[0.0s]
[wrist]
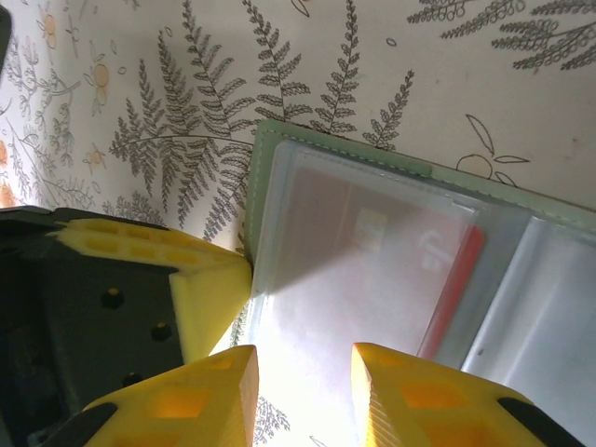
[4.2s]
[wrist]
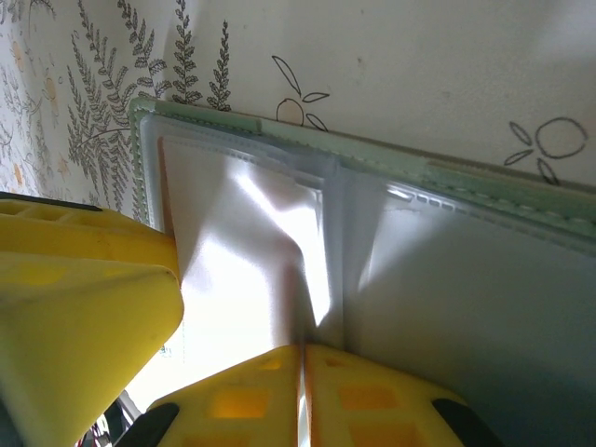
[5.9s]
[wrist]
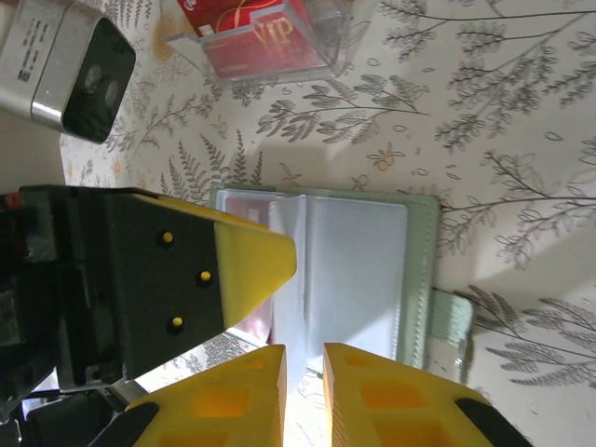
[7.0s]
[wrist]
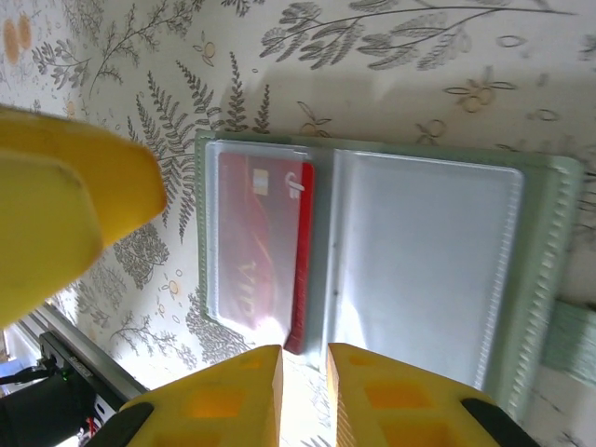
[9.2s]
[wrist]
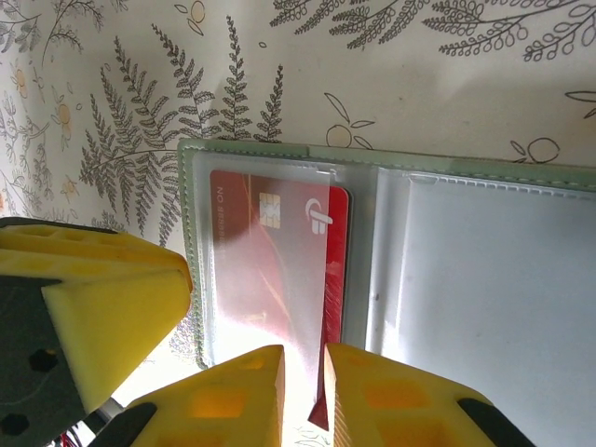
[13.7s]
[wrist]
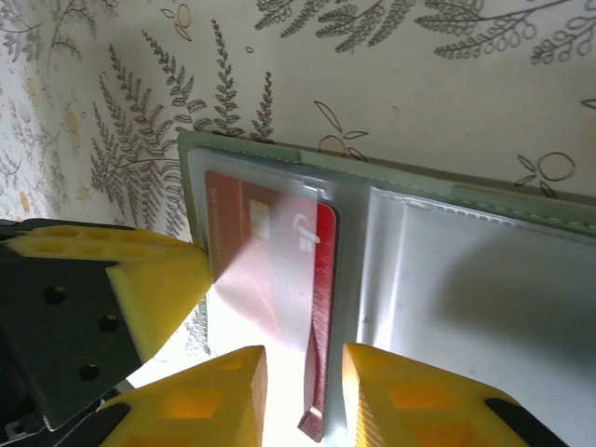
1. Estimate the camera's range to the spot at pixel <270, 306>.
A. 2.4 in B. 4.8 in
B.
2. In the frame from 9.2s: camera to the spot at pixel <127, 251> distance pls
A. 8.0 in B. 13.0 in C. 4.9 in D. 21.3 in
C.
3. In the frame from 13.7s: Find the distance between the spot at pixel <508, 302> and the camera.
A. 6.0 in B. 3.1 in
B.
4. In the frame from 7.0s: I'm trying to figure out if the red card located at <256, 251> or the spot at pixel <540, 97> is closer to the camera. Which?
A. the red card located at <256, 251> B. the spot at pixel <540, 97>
B.
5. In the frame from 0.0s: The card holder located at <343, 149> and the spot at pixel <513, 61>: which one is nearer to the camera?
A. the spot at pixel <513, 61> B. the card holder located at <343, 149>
A.
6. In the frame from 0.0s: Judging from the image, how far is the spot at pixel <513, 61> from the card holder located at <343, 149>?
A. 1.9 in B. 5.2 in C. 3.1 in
A.
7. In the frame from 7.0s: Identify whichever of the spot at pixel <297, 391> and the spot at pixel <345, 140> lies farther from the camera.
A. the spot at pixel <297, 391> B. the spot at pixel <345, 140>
A.
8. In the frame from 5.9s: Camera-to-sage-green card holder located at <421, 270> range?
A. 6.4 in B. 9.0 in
A.
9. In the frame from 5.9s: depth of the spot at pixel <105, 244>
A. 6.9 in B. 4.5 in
B.
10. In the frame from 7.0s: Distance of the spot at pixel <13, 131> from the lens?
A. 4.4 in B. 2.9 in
B.
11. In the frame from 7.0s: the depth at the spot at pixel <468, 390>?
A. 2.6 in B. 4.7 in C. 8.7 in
A.
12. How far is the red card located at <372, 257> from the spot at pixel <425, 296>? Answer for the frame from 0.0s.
0.7 in
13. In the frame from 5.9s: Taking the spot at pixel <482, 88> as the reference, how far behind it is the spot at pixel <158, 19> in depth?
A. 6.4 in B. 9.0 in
A.
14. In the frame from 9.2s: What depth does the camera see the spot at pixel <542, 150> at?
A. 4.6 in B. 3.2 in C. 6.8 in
B.
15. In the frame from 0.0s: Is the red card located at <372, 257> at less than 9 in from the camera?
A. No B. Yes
B.
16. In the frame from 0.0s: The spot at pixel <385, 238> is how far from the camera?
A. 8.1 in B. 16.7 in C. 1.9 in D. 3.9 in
D.
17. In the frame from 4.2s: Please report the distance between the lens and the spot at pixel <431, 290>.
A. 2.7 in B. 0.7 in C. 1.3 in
A.
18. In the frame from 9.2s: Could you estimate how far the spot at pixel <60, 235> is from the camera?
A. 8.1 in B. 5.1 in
B.
